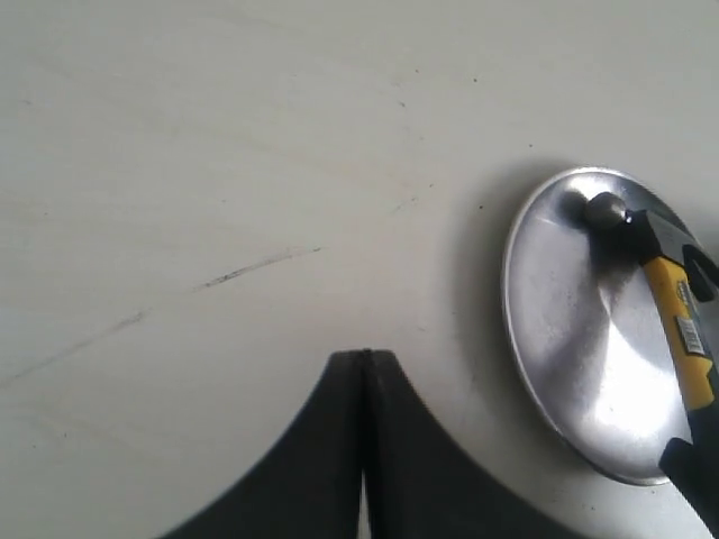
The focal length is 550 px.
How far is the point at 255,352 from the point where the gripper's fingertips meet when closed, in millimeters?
151

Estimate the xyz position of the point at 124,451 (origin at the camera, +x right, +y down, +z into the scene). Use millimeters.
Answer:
(-96, 85, 229)

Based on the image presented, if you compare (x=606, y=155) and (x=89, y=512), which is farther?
(x=606, y=155)

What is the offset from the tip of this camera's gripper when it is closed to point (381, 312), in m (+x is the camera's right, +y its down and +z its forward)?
(0.011, 0.004, 0.174)

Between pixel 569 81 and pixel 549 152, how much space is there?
0.218ft

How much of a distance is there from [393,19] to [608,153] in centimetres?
18.4

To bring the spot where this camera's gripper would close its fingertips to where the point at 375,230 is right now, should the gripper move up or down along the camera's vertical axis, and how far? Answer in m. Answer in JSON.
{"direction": "up", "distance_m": 0.040}

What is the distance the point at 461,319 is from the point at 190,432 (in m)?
0.156

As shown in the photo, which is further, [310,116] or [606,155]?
[606,155]

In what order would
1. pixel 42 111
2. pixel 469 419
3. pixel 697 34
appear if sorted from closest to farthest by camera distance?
pixel 42 111 → pixel 469 419 → pixel 697 34

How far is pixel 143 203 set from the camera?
0.840 feet

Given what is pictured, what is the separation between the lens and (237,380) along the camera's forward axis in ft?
0.835

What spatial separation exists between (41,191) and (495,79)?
0.922ft

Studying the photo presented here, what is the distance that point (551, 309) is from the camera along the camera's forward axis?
1.123 feet

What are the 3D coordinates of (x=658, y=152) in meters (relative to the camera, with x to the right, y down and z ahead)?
(0.232, -0.071, 0.430)

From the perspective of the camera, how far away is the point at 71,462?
22.0 centimetres

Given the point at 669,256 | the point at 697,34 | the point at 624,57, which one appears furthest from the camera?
the point at 697,34

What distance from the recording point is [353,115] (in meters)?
0.318

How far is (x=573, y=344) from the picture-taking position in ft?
1.129

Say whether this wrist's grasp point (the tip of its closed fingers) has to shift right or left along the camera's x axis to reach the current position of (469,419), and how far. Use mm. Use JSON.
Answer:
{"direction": "right", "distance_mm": 59}

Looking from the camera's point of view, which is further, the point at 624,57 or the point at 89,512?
the point at 624,57

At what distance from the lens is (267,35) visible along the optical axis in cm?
30.9

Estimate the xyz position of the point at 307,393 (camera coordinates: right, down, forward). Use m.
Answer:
(-0.024, 0.072, 0.267)

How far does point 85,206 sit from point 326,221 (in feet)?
0.373

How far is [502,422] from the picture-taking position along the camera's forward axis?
310mm

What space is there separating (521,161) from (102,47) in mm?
254

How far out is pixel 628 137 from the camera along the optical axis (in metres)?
0.420
